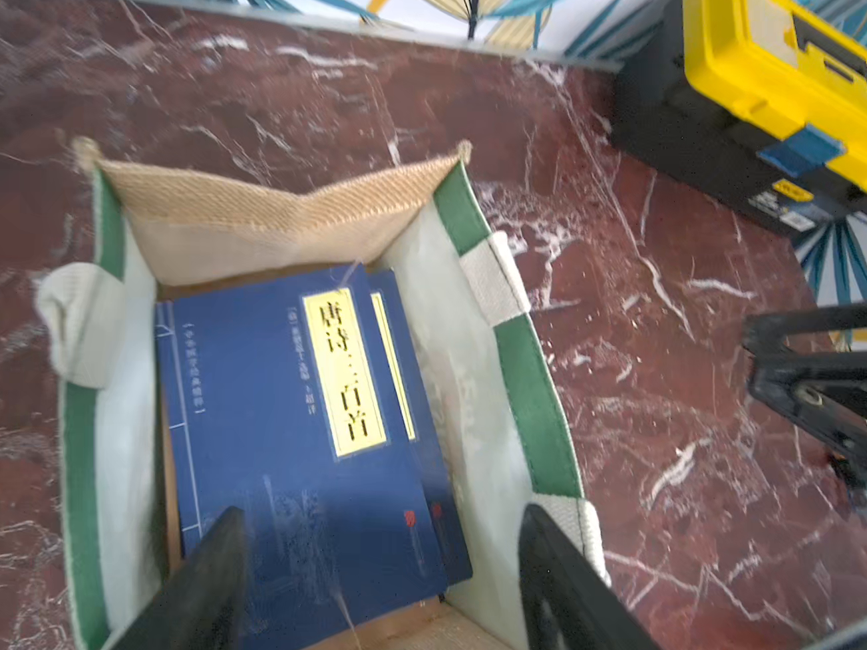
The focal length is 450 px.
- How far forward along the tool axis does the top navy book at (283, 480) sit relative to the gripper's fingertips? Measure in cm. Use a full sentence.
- The top navy book at (283, 480) lies ahead of the gripper tips, along the gripper axis, by 11.6cm.
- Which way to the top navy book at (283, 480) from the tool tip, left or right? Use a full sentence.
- To center on the top navy book at (283, 480), the arm must translate left.
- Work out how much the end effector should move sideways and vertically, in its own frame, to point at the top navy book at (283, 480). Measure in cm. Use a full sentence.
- To line the gripper up with the top navy book at (283, 480) in its own frame, it should move 5.6cm to the left and 13.0cm down.
